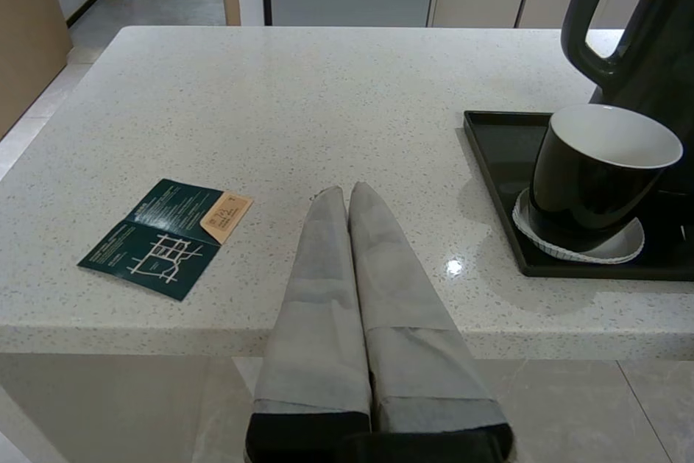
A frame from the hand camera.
In the picture, would the kettle be moved right or left to get to the cup?
Answer: left
Which way does the white saucer at x=620, y=248 have to go in the picture to reach the kettle? Up or down?
Answer: up
The cup is the goal: which vertical direction on screen gets the kettle there?
Answer: down
Which side of the image should the white saucer at x=620, y=248 move toward to become horizontally centred?
Answer: left
